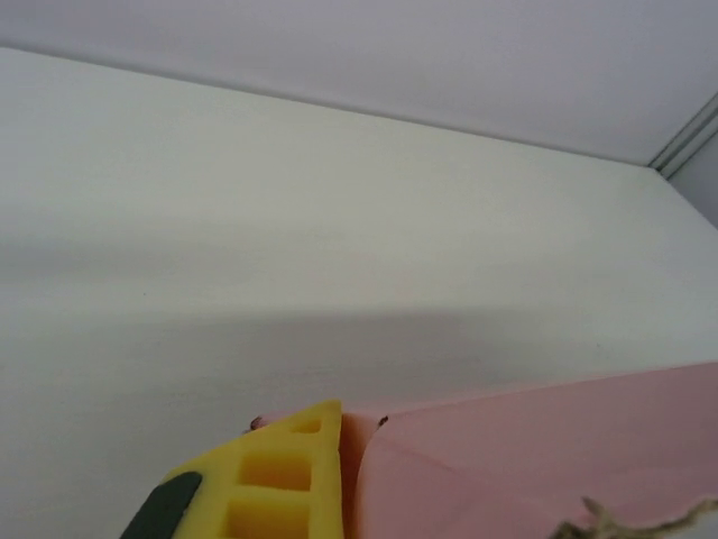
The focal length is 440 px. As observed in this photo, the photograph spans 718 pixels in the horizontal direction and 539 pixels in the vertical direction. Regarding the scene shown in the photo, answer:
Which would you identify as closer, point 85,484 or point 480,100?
point 85,484

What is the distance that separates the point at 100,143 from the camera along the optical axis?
0.904ft

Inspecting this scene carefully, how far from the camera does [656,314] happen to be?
362 mm

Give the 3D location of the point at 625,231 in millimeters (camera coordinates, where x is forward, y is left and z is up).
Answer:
(443, -274, 38)

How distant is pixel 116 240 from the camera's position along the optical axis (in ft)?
0.761

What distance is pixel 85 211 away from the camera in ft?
0.779

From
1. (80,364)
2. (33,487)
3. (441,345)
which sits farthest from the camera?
(441,345)

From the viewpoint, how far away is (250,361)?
0.700 feet

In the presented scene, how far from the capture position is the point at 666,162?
0.614 m

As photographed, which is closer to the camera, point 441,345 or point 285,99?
point 441,345

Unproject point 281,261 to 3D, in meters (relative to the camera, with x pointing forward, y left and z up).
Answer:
(0.262, 0.044, 0.005)

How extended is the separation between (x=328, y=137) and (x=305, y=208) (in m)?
0.097

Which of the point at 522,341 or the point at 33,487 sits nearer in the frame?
the point at 33,487

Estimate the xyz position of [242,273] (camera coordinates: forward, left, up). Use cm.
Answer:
(24.6, 6.3, -0.2)

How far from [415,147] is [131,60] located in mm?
251

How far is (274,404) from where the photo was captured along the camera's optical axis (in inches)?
7.98

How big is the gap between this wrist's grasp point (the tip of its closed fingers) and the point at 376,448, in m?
0.020

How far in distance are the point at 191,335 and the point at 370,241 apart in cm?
13.6

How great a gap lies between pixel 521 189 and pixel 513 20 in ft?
0.535

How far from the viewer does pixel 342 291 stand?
0.263m

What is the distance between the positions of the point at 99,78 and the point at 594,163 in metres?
0.526

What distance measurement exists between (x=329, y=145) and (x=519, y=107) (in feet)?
0.880

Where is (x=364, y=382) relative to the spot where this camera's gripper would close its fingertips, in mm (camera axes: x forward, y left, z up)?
(133, -2, -23)

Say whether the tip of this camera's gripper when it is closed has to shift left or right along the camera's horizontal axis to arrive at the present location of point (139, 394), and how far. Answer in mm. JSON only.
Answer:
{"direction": "left", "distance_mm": 94}

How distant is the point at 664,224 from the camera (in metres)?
0.491

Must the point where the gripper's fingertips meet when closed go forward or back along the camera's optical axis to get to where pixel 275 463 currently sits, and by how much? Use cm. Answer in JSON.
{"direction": "back", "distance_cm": 2.2}

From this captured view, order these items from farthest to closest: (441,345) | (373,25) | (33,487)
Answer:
1. (373,25)
2. (441,345)
3. (33,487)
